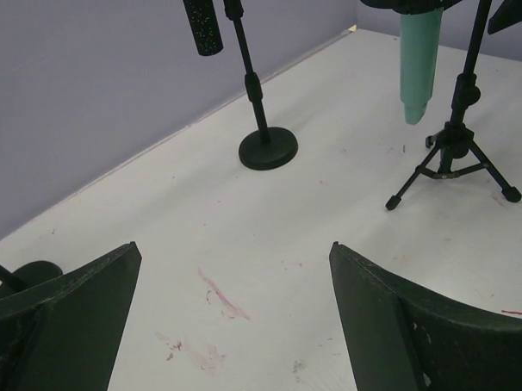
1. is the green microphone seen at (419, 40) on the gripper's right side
Yes
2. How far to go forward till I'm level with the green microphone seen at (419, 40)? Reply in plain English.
Projected onto the approach axis, the distance from the fingertips to the green microphone seen at (419, 40) comes to 0.228 m.
